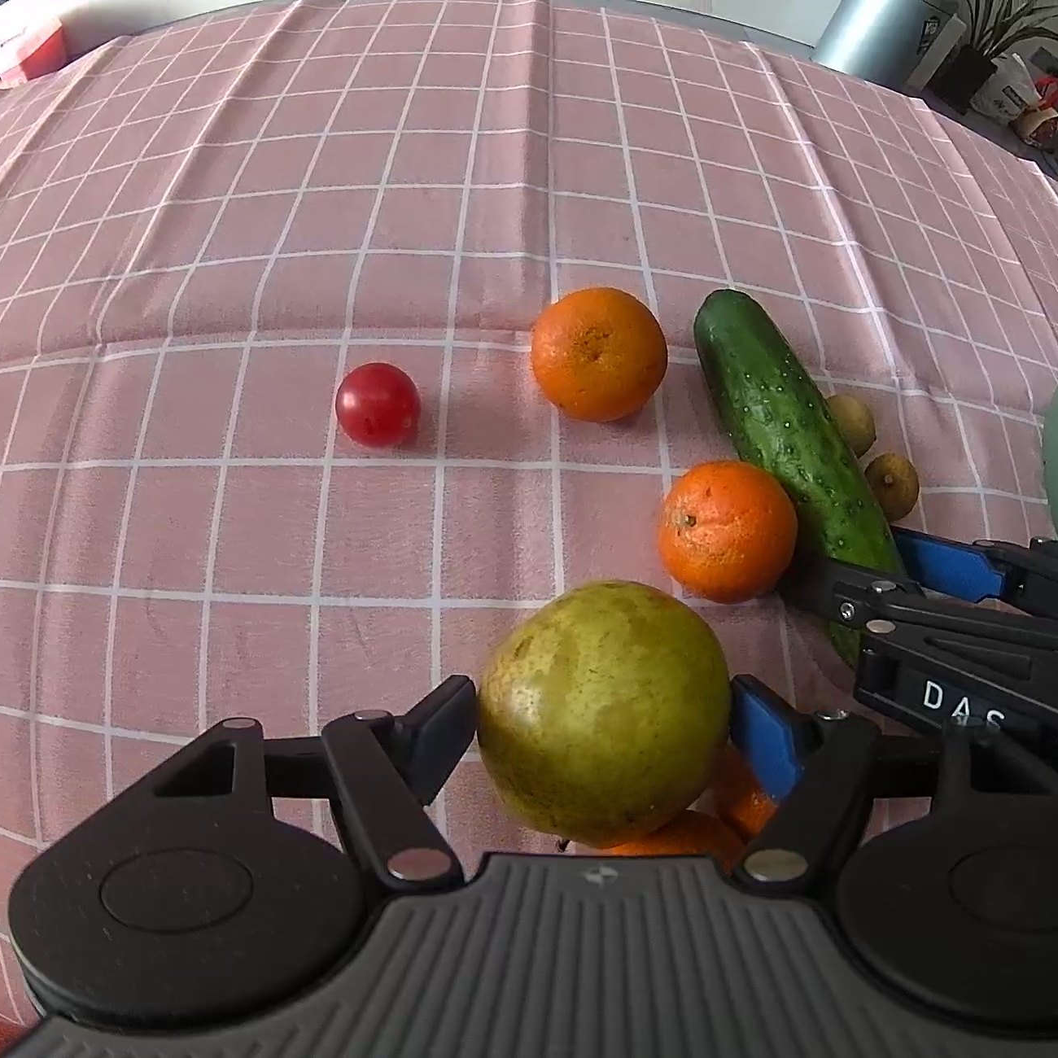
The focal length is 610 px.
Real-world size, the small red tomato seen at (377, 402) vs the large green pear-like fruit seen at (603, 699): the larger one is the large green pear-like fruit.
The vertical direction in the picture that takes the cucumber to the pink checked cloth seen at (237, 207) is up.
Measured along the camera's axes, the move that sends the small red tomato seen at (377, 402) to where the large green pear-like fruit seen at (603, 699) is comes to 7 cm right, 7 cm down and 6 cm back.
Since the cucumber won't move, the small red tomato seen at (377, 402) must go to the right in the image to meet it.
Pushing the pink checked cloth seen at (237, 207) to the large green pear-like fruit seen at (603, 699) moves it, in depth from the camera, closer
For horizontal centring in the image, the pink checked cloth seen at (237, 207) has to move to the right.
